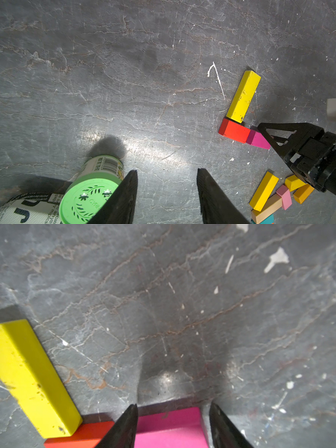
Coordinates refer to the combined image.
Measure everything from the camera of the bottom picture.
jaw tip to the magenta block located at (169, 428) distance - 0.5 inches
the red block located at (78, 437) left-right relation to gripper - Left
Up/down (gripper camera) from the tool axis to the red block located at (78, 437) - Down
